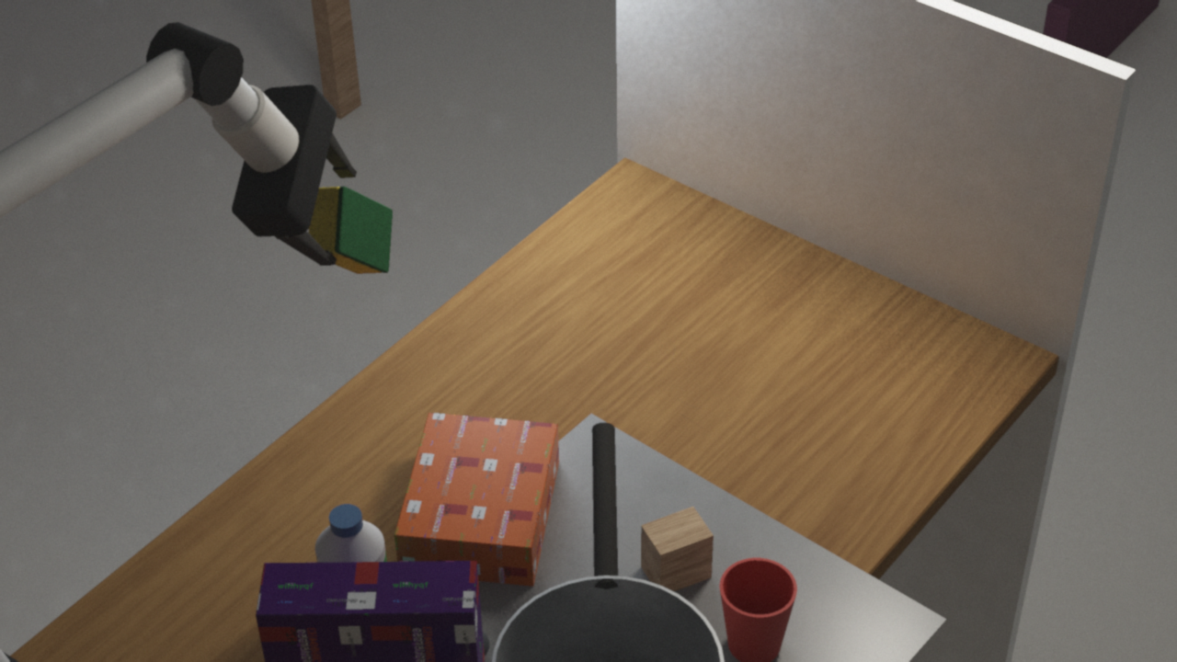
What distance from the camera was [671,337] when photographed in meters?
2.15

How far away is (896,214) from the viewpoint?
2.16 metres

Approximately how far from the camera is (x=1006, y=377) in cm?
210.1

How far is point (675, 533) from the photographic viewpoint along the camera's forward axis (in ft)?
6.11

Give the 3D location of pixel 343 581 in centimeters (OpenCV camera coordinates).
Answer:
(-20.3, 20.8, 162.6)

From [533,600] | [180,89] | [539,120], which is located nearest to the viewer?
[180,89]

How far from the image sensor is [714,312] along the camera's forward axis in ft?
7.17

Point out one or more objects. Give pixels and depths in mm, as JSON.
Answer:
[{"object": "block", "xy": [677, 550], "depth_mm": 1850}, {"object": "cup", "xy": [757, 608], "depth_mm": 1842}]

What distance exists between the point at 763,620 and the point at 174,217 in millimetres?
2192

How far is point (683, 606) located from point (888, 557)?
286 millimetres

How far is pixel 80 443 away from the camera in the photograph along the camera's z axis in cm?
325.1

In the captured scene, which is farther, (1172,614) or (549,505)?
(1172,614)

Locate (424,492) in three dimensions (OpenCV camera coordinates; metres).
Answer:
(-0.160, 0.157, 1.912)

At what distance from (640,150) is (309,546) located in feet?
2.29

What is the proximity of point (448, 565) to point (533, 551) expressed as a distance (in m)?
0.25

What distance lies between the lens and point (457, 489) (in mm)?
1914

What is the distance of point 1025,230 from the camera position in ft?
6.74

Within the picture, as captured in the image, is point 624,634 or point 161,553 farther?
point 161,553
